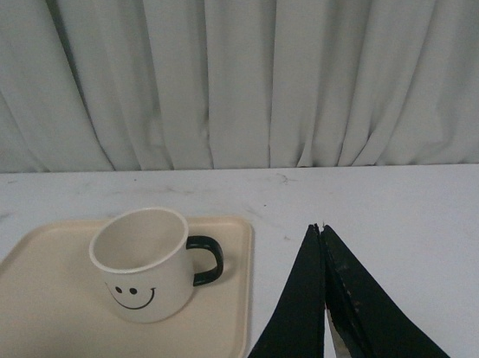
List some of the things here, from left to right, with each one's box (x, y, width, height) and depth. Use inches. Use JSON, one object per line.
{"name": "beige tray", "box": [0, 217, 252, 141], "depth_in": 15.1}
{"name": "white smiley mug", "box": [89, 208, 134, 115], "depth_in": 14.4}

